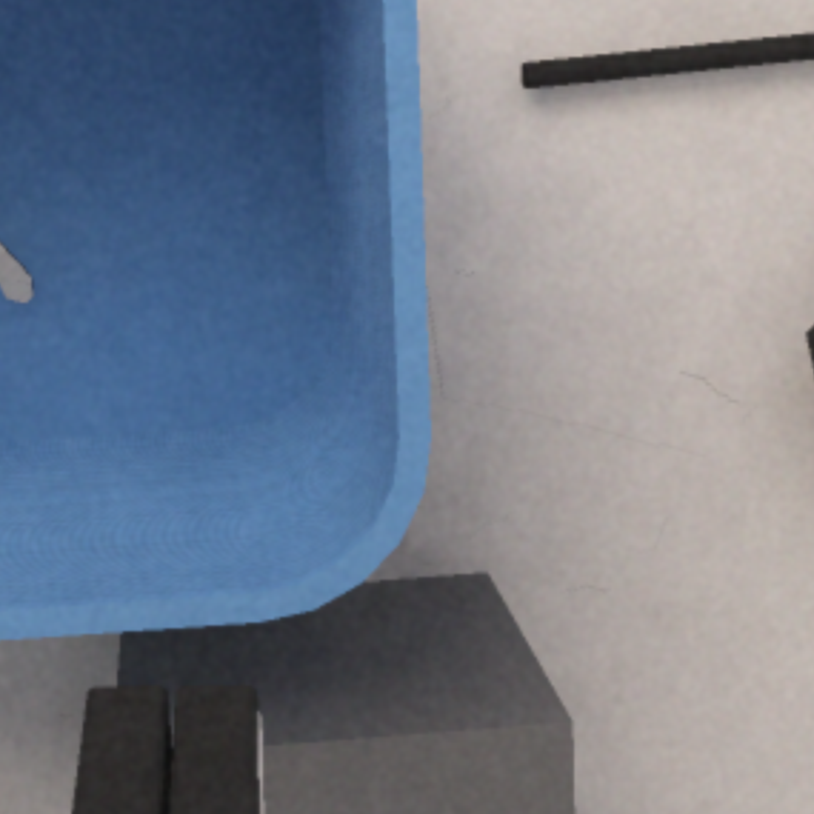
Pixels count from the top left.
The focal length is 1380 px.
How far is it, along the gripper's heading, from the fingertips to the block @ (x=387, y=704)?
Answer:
53 millimetres.
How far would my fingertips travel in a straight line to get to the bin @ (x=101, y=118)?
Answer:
127 millimetres.
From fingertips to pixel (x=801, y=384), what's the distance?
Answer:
167 millimetres.
